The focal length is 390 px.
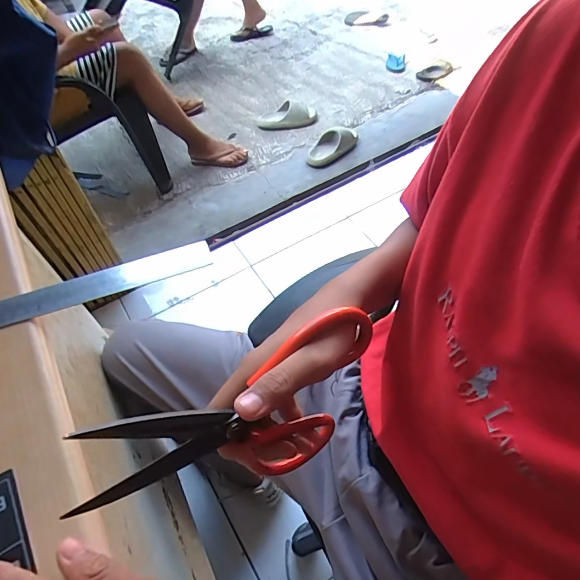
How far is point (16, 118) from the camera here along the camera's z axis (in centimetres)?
67.5

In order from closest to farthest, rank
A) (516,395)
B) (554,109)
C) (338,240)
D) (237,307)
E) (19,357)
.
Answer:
1. (554,109)
2. (516,395)
3. (19,357)
4. (237,307)
5. (338,240)

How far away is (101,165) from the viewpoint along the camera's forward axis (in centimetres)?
158.8

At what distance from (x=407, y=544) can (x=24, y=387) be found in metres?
0.360

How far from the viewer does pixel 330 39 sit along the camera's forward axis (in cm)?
211.2

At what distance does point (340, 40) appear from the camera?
6.865ft

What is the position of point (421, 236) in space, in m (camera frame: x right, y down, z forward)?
(0.106, -0.044, 0.317)

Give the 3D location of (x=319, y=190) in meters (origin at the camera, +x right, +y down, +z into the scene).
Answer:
(0.110, -0.365, 1.437)

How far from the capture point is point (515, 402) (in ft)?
0.778

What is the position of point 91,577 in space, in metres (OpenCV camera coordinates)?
(-0.107, 0.155, 0.211)

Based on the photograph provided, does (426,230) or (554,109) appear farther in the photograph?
(426,230)

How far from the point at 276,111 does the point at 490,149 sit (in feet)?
5.227

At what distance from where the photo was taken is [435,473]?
12.76 inches

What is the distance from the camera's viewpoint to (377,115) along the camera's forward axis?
5.479 ft

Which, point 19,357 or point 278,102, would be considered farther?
point 278,102

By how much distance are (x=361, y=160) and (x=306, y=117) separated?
372 mm

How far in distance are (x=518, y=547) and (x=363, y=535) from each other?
18.6cm

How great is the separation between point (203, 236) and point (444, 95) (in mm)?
1264

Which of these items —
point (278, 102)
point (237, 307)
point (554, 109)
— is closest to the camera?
point (554, 109)

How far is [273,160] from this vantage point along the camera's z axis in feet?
5.084

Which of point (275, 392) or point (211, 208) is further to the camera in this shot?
point (211, 208)

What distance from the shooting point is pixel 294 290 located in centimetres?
57.2

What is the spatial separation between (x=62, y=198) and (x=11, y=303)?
659 millimetres
